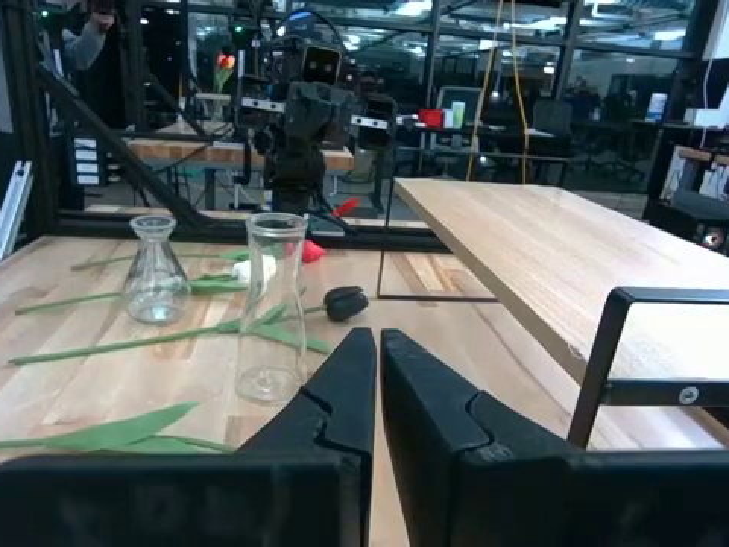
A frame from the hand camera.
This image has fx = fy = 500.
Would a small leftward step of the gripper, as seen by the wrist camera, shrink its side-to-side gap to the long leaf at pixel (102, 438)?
yes
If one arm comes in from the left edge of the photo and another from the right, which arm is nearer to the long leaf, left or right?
left
